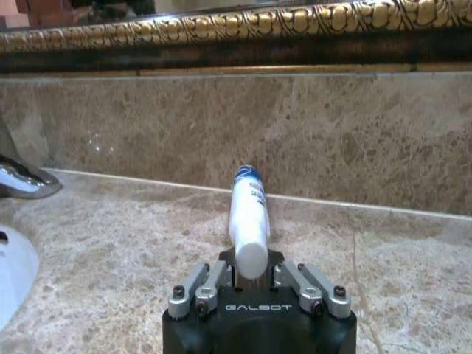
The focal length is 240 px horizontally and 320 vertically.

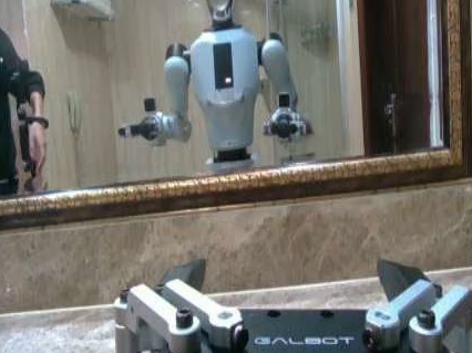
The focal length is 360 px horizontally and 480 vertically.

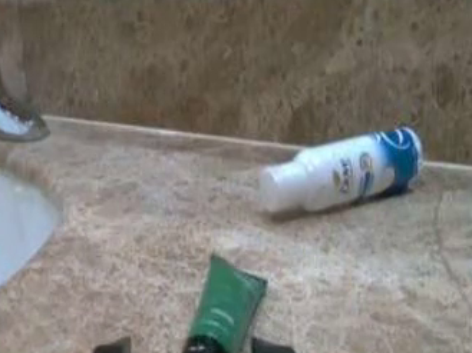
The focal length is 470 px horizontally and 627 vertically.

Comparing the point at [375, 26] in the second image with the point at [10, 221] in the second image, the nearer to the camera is the point at [10, 221] in the second image.
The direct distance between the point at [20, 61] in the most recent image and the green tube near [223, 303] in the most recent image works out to 0.50 m.
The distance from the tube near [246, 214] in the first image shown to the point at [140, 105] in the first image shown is 0.23 m.
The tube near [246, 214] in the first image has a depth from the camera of 0.22 m.
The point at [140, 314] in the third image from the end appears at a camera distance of 0.19 m.
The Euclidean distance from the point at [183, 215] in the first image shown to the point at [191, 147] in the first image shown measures 0.08 m.
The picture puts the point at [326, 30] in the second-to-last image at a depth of 2.83 m.
